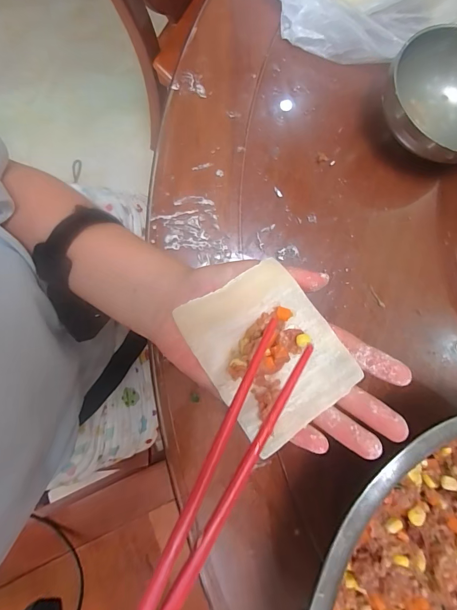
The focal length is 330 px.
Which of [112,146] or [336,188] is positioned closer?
[336,188]

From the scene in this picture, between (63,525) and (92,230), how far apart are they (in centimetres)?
51.6

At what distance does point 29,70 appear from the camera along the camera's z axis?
0.82 meters

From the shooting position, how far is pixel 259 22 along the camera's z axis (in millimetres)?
281

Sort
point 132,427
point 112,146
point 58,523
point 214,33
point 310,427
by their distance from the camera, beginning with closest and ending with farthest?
1. point 310,427
2. point 214,33
3. point 132,427
4. point 58,523
5. point 112,146

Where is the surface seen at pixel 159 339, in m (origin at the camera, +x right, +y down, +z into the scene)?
(-0.043, 0.016, 0.221)

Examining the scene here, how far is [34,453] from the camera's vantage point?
0.25m

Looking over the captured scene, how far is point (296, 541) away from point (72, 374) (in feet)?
0.70

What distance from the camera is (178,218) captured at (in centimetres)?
28.8

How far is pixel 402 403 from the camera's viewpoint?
296 mm

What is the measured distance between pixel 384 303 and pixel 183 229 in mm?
192

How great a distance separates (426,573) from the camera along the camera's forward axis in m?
0.27

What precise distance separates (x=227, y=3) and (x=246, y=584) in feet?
1.71

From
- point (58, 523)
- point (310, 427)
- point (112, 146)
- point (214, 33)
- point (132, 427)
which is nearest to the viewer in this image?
point (310, 427)

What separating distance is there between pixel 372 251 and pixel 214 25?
0.28 metres

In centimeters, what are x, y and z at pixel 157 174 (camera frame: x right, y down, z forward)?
(-6.5, -12.5, 28.6)

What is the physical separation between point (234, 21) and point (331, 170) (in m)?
0.19

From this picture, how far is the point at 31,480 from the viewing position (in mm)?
250

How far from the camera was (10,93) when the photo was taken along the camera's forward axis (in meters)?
0.82

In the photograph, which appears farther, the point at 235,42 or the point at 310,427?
the point at 235,42

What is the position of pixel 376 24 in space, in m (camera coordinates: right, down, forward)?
(0.145, -0.275, 0.264)

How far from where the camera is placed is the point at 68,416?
298mm
